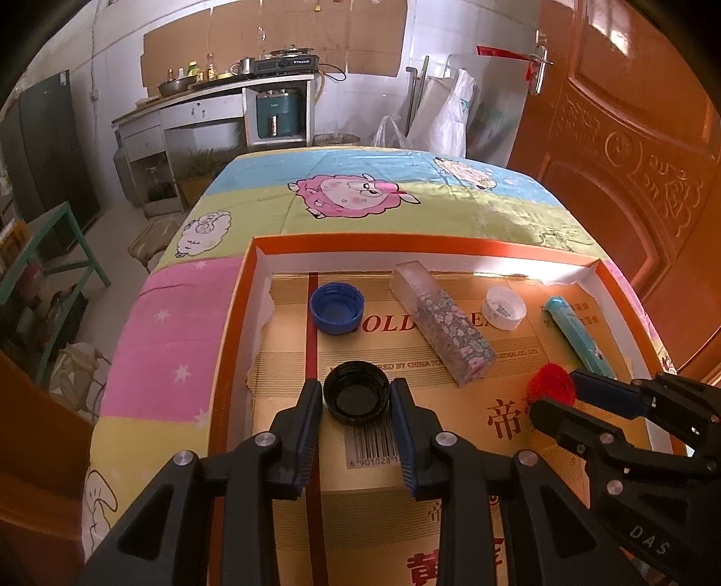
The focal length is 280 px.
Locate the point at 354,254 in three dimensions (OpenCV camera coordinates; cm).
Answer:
(-0.2, -3.8, 17.4)

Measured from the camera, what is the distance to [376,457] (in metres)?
0.109

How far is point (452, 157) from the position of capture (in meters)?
0.392

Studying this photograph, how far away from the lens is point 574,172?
1.605ft

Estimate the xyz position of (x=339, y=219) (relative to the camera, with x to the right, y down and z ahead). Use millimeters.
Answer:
(-16, -84, 234)

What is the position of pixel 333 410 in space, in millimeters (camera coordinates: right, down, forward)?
(-11, 41, 115)

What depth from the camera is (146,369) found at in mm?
128

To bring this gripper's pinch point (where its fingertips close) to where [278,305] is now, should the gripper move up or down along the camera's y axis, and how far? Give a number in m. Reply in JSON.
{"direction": "up", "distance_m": 0.040}

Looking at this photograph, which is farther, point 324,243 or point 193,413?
point 324,243

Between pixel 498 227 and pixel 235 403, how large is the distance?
27.5cm

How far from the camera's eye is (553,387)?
12.1 centimetres

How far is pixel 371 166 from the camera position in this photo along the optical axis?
0.323 m

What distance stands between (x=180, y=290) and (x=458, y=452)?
7.65 inches

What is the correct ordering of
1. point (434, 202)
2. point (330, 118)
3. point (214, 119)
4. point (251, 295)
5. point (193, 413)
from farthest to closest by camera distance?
point (330, 118) → point (214, 119) → point (434, 202) → point (251, 295) → point (193, 413)

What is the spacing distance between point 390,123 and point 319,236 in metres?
1.064

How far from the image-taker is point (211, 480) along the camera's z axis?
6.1 centimetres

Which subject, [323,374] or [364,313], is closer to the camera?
[323,374]

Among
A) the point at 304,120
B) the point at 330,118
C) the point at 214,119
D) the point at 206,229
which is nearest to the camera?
the point at 206,229

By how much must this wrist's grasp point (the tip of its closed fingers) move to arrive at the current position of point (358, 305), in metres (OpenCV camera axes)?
(0.000, -0.040, 0.024)

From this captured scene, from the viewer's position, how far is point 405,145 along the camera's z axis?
3.398ft

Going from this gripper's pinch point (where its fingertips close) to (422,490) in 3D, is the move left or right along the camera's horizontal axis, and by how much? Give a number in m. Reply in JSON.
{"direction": "right", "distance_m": 0.018}

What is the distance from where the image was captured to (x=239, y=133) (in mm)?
1294

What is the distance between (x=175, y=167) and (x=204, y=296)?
1671 millimetres

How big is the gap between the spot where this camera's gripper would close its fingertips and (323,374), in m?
0.018

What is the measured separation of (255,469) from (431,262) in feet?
0.531

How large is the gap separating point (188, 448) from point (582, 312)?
29.3 centimetres

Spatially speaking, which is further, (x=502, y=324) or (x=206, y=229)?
(x=206, y=229)
